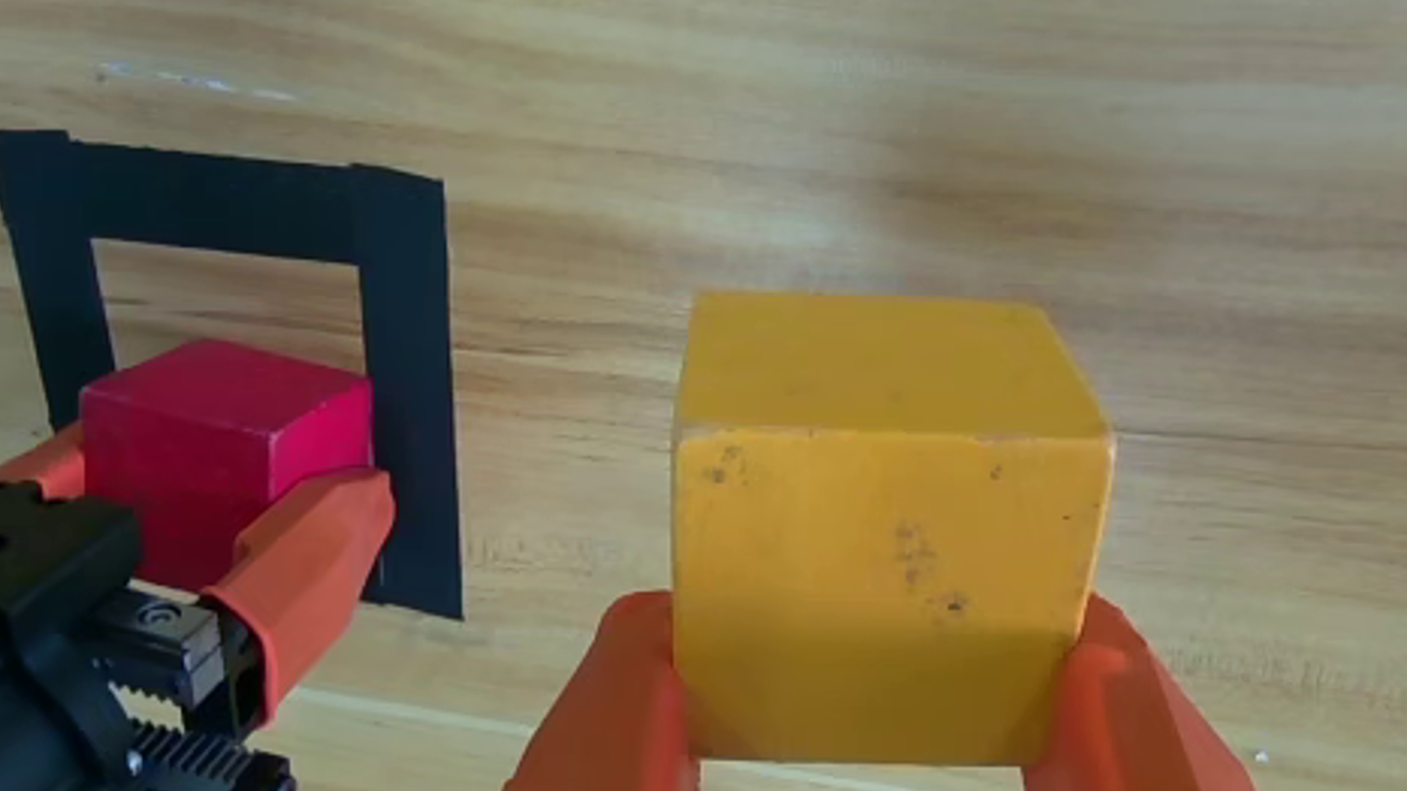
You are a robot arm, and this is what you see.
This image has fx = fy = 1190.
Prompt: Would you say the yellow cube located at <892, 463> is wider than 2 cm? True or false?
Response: true

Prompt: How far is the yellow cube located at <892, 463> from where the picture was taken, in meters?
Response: That's 0.116 m.

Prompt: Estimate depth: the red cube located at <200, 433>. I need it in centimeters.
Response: Its depth is about 22.5 cm.

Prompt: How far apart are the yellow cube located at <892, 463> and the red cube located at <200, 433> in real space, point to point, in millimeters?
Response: approx 166 mm

